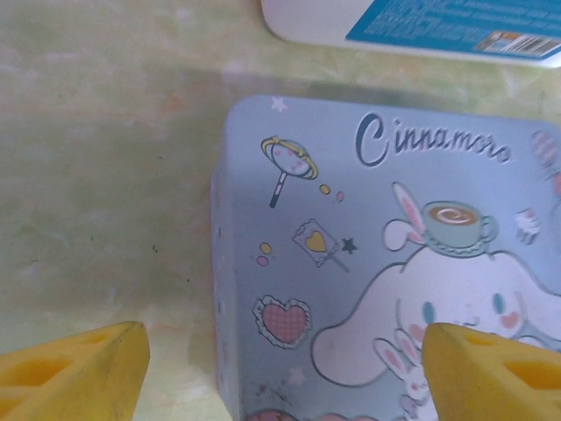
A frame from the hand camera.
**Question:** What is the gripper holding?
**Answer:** The gripper doesn't appear to be holding anything.

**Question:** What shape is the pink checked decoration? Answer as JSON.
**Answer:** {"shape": "heart"}

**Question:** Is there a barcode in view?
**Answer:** Yes, there is a barcode on the item at the top right.

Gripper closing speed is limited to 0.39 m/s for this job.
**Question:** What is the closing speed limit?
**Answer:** 0.39 m/s

**Question:** How far is the cartoon tin seen at [368, 289] from me, looking through this camera?
**Answer:** roughly 12.1 cm

